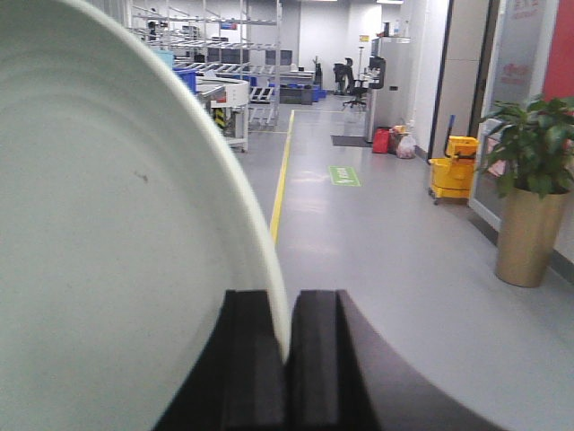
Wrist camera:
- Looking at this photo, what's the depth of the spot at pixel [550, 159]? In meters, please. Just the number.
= 2.140
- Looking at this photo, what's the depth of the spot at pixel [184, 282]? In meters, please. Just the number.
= 0.134
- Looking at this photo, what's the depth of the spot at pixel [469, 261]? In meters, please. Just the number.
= 2.567
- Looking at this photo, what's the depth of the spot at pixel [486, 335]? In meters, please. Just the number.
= 1.918
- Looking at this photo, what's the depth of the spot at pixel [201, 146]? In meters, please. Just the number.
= 0.117
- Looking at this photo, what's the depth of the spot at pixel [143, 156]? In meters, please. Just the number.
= 0.135
